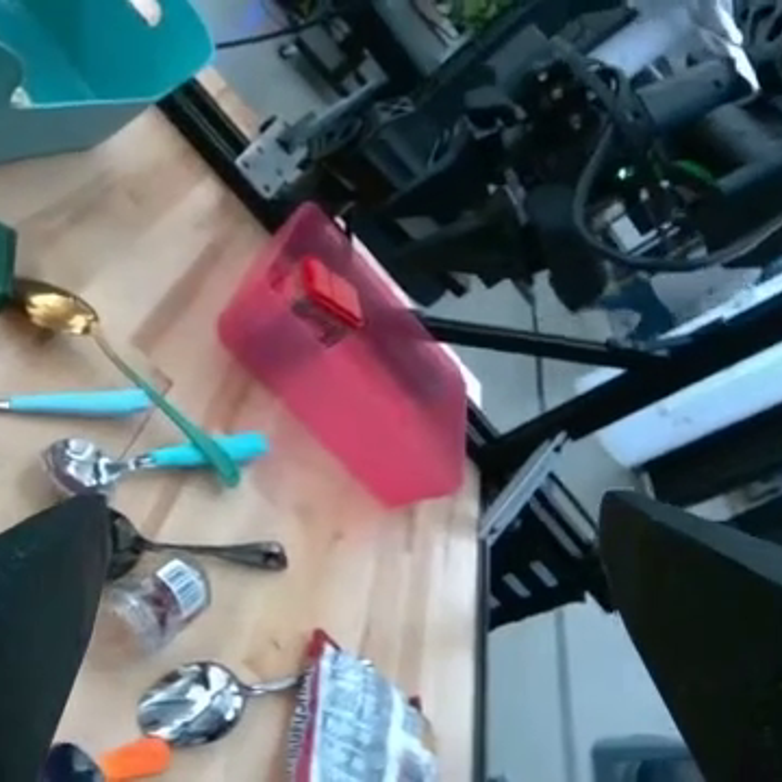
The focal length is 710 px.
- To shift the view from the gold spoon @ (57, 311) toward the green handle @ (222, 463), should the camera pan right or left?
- right
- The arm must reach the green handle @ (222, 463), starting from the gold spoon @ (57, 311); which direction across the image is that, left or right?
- right
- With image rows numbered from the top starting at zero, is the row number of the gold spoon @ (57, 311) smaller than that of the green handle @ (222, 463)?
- yes
